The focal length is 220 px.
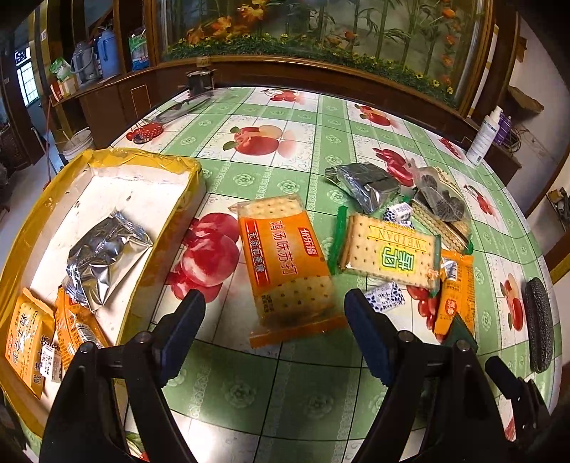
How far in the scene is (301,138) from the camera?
11.40 inches

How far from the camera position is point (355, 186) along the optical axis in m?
0.196

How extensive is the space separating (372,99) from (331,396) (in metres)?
1.217

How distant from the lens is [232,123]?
308mm

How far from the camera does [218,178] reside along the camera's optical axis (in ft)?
0.750

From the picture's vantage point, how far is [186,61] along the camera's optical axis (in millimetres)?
828

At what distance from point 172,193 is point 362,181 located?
190mm

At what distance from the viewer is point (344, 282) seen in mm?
166

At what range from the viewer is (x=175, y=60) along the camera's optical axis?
0.841 m

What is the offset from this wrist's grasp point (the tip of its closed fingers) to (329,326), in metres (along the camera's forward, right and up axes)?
(0.007, 0.038, -0.029)

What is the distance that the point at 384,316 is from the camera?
0.272 ft

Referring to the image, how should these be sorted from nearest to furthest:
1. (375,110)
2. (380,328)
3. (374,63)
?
(380,328) < (375,110) < (374,63)

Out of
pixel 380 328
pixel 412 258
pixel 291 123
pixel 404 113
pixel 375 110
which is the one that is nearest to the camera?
pixel 380 328

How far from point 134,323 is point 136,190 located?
0.156 metres

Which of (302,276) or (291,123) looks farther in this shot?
(291,123)

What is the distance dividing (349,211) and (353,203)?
0.013 metres

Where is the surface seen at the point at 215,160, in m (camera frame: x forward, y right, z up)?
(0.249, -0.071, 0.089)

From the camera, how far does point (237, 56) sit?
817mm

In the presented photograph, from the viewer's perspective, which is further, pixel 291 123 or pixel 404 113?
pixel 404 113

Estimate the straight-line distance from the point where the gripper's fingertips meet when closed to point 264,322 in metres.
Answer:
0.023

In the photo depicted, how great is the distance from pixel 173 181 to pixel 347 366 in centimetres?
22.8

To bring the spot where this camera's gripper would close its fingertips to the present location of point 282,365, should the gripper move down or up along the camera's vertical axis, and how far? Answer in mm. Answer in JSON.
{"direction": "down", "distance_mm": 53}

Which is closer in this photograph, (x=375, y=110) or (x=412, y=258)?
(x=412, y=258)

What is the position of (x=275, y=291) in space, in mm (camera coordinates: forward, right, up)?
(140, 1, -38)

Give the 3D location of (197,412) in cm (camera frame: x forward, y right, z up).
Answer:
(10.2, -5.0, -11.8)

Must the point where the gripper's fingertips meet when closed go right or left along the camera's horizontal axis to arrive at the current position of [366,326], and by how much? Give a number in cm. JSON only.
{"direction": "right", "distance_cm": 4.0}

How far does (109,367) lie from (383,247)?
18.6 cm
